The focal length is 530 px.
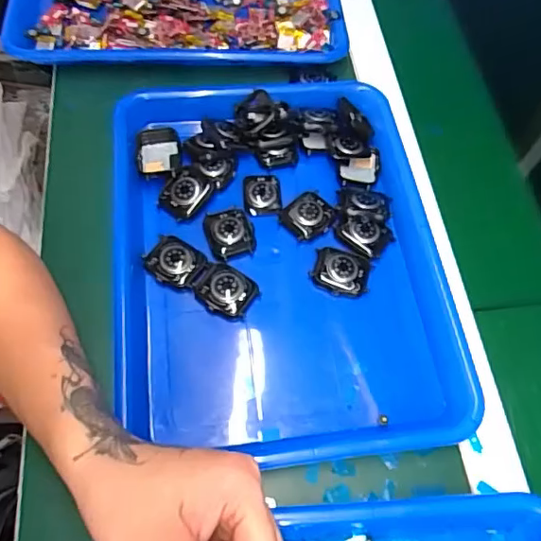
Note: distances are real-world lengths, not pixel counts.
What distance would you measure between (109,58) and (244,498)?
0.424 metres

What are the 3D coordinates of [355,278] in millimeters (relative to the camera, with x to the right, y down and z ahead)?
(67, 6, 417)

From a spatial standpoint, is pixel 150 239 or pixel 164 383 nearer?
pixel 164 383

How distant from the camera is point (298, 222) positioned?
440 mm

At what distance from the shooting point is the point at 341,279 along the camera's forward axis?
41.7 centimetres

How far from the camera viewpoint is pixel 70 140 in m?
0.530

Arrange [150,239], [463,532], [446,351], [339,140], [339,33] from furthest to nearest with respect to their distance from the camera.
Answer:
[339,33]
[339,140]
[150,239]
[446,351]
[463,532]

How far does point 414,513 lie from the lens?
332 mm

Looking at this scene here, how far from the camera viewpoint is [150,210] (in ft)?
1.437

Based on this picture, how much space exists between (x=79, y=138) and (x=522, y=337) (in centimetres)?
44.5

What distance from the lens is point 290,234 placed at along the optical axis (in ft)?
1.443

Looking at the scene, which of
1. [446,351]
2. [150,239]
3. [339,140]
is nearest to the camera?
[446,351]

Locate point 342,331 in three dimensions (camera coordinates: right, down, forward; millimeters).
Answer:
(56, 47, 410)

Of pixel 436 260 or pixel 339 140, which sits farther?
pixel 339 140

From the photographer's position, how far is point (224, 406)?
1.226 feet

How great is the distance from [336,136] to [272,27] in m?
0.148

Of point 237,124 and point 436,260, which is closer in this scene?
point 436,260

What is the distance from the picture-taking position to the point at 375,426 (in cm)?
37.1

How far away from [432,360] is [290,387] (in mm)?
106

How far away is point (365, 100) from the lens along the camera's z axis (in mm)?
498

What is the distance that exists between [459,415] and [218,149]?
11.18 inches

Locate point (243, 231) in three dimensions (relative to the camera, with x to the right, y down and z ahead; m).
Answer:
(-0.022, -0.032, 0.430)

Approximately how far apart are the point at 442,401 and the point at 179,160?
0.284m
